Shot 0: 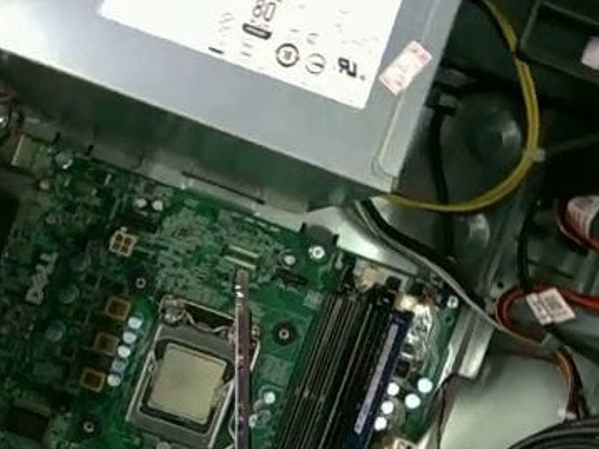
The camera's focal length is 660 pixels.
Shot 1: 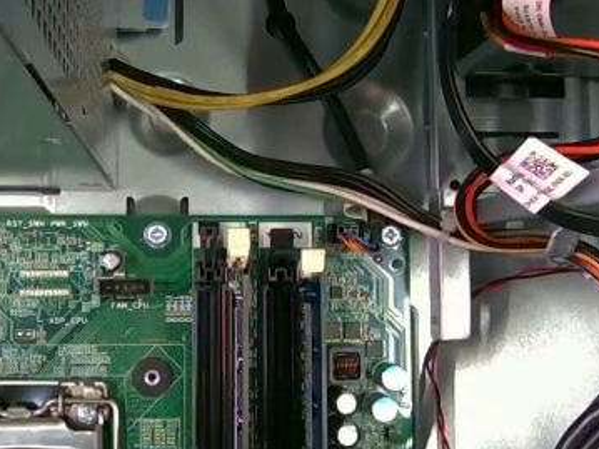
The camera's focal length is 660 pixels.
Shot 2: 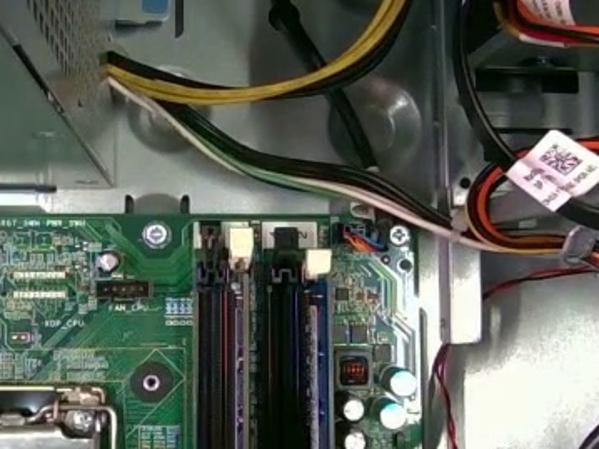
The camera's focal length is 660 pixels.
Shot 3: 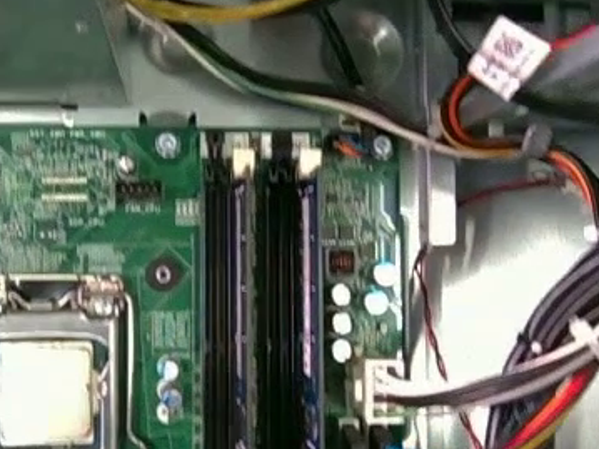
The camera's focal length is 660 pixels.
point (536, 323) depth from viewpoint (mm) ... 191
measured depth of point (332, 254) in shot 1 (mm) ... 209
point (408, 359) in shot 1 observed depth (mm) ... 210
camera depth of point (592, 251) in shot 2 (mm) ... 186
